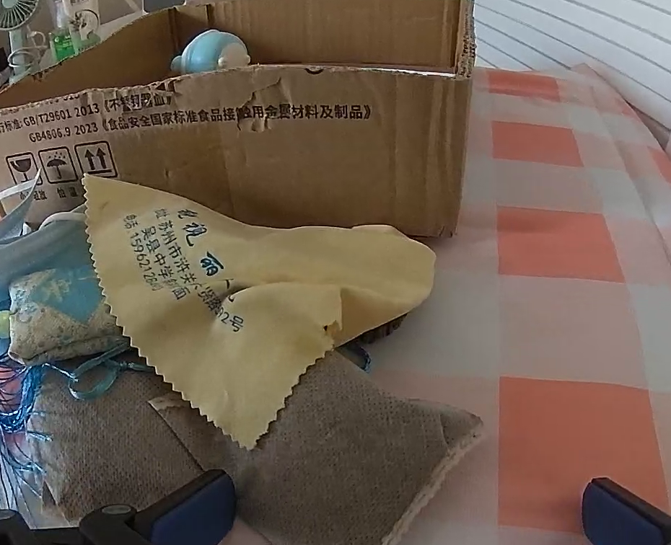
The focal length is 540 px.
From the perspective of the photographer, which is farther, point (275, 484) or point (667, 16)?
point (667, 16)

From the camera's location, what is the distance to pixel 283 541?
0.425ft

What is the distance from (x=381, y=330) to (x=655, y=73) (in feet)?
1.217

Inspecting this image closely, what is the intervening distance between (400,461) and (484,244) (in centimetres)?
12.2

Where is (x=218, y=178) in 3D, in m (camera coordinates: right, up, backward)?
(-0.051, 0.041, -0.227)

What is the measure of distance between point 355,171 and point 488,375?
9.6 cm

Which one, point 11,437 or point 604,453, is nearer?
point 604,453

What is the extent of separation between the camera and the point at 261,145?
21.4 centimetres

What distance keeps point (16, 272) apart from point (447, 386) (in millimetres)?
162

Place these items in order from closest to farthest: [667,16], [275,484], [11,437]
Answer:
[275,484]
[11,437]
[667,16]

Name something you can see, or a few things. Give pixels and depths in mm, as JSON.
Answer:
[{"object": "patterned blue sachet", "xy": [56, 316], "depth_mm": 160}, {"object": "grey fabric pouch", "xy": [350, 475], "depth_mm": 137}]

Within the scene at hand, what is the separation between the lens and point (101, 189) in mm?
199

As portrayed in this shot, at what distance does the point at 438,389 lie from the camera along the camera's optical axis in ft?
0.561

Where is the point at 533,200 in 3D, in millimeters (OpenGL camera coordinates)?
(98, 38, -259)

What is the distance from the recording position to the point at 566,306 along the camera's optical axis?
0.644ft

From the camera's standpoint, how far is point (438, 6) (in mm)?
380

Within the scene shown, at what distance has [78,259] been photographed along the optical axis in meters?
0.182

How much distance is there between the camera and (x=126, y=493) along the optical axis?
0.449 ft
